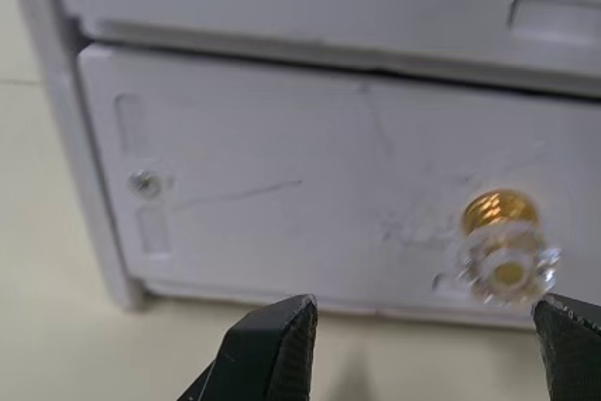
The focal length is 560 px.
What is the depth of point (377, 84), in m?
0.088
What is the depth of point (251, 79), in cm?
8.9
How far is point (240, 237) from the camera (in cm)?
10.8
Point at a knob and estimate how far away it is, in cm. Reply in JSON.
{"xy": [508, 264], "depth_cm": 10.1}
